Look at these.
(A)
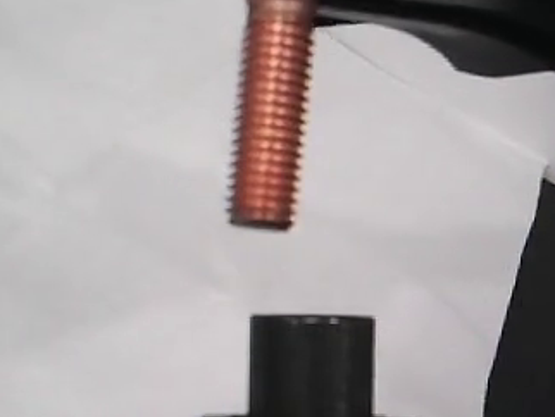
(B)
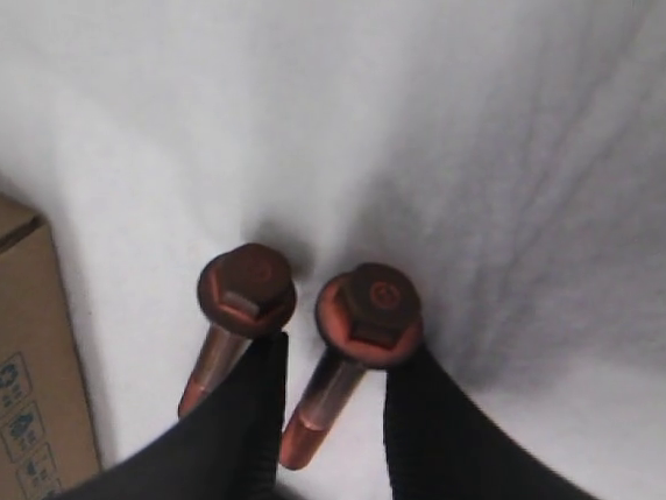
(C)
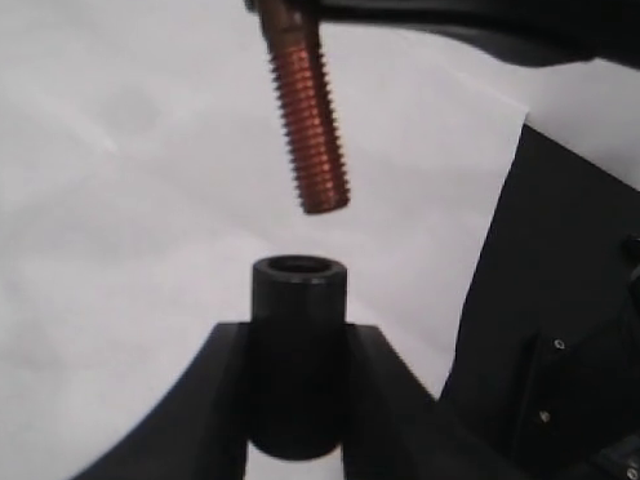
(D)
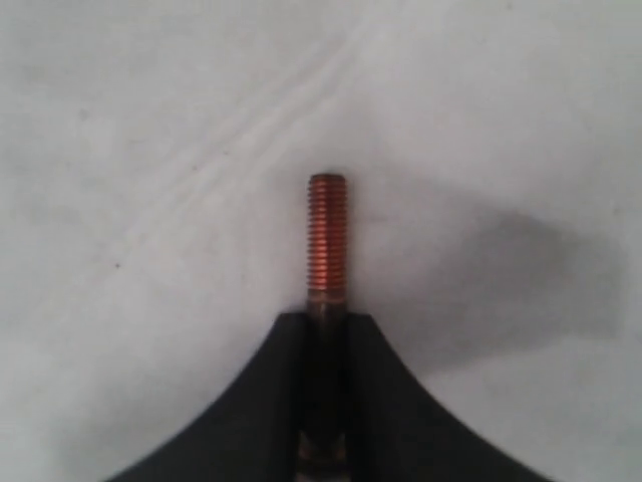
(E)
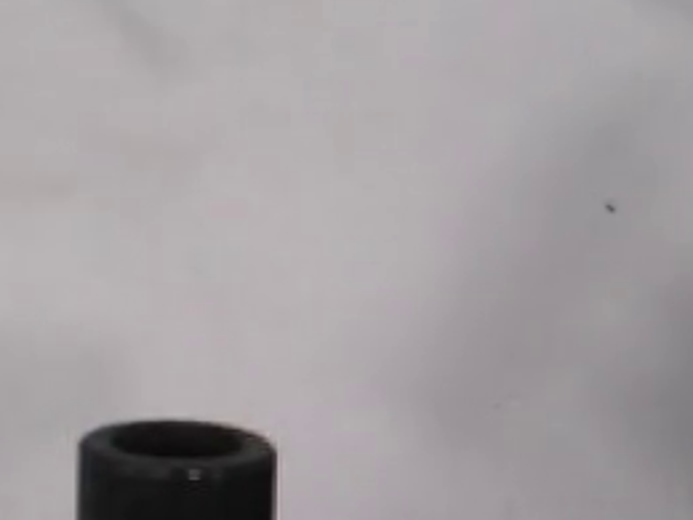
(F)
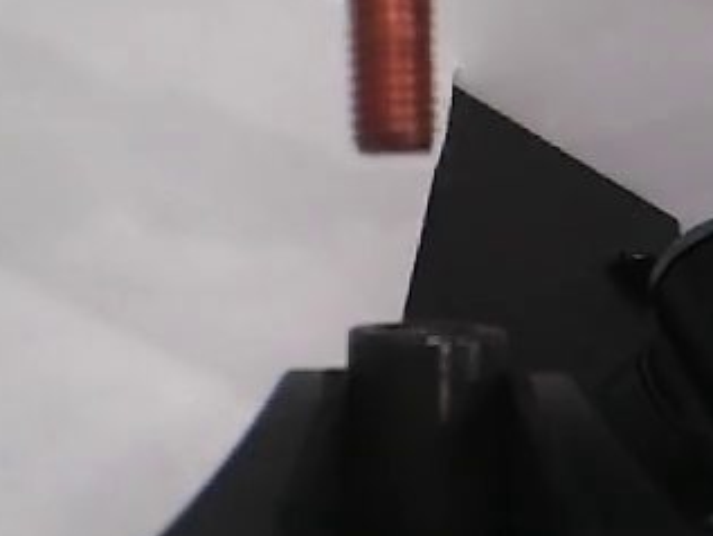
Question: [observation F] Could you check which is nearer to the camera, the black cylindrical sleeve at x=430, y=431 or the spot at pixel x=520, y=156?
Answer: the black cylindrical sleeve at x=430, y=431

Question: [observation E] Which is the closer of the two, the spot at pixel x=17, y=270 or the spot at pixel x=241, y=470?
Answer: the spot at pixel x=241, y=470

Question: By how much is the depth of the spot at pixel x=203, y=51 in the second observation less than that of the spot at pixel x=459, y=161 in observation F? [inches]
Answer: 21.8 inches

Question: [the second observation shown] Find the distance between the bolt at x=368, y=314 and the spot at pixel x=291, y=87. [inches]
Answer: 1.7 inches

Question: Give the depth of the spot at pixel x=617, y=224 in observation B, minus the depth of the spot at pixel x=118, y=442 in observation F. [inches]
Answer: -12.8 inches

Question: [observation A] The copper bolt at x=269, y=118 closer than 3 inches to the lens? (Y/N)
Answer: N

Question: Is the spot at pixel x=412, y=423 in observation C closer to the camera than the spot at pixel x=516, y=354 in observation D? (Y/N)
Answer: Y

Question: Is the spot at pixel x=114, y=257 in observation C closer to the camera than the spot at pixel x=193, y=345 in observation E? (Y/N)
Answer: N

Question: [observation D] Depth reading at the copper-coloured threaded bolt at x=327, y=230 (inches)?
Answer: 4.3 inches

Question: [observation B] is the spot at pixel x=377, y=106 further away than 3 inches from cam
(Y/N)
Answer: Y

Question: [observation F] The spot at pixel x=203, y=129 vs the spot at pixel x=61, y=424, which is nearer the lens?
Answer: the spot at pixel x=61, y=424

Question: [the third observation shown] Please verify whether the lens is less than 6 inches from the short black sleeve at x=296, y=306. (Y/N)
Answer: Y

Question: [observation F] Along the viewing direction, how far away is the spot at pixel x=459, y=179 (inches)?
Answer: 25.6 inches

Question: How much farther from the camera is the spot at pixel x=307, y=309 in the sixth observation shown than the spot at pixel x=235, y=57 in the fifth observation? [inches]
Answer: 5.0 inches

